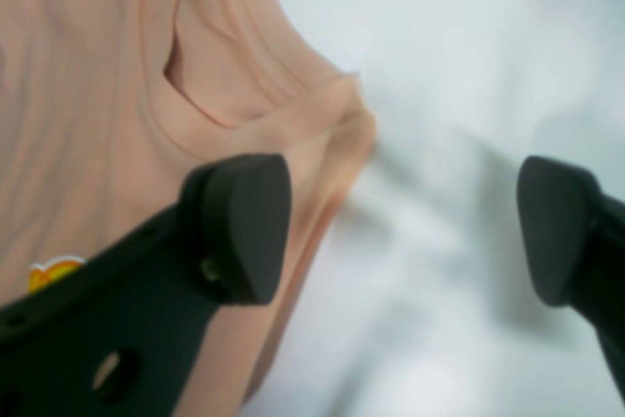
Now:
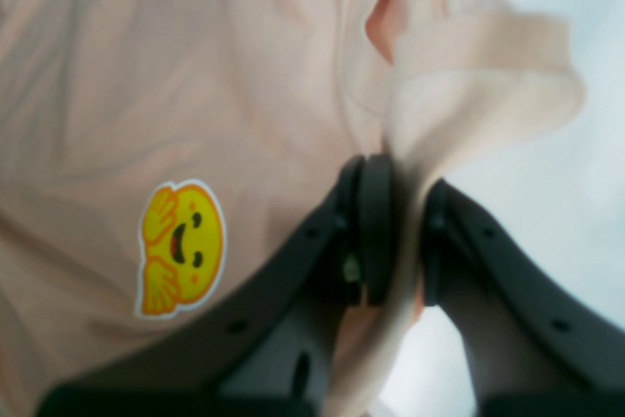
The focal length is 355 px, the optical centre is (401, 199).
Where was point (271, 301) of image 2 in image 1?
on the gripper
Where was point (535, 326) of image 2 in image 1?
on the gripper
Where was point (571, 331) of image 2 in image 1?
on the gripper
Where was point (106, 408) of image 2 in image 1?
on the gripper
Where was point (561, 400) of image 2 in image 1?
on the gripper
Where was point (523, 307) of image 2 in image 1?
on the gripper
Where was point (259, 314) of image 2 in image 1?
on the gripper
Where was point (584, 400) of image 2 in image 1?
on the gripper
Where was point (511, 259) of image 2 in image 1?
on the gripper
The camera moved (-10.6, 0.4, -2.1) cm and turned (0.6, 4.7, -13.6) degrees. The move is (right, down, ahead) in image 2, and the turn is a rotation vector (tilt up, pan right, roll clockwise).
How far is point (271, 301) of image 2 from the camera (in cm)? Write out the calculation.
Same point in image 1: it moves with the camera, so can't triangulate
Depth by eye ~ 6.4 cm
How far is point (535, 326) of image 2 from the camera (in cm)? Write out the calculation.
Same point in image 1: it moves with the camera, so can't triangulate
Depth by eye ~ 5.7 cm
